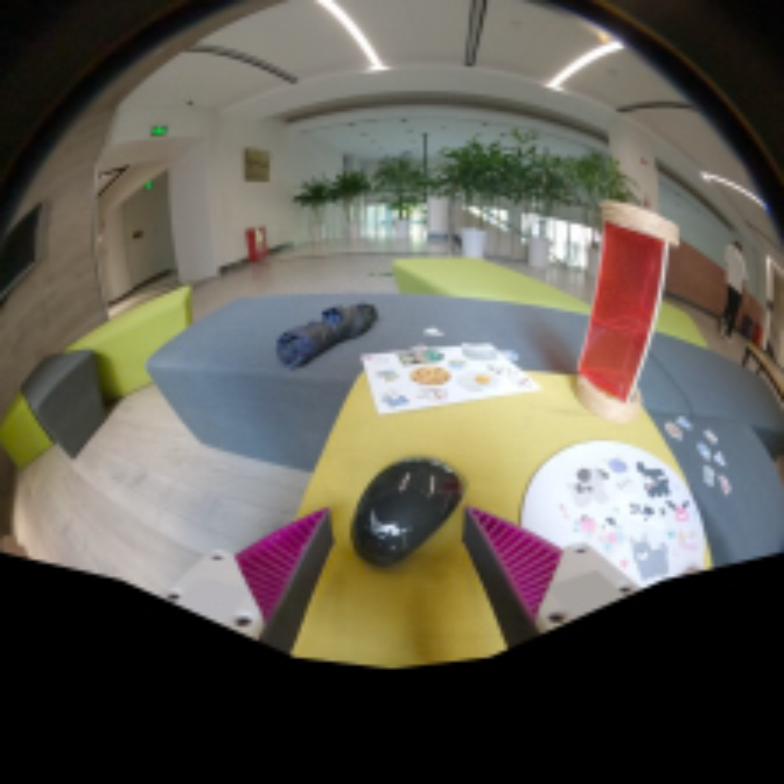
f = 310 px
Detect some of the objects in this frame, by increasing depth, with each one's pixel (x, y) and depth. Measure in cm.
1. black computer mouse: [407, 502], 20.0 cm
2. red transparent cylinder: [631, 271], 23.1 cm
3. white sticker sheet: [411, 379], 38.4 cm
4. green upholstered bench: [428, 274], 107.8 cm
5. framed picture: [257, 162], 375.7 cm
6. red fire extinguisher box: [257, 243], 437.2 cm
7. green potted plant: [400, 183], 476.4 cm
8. green potted plant: [348, 187], 494.7 cm
9. green potted plant: [316, 194], 511.1 cm

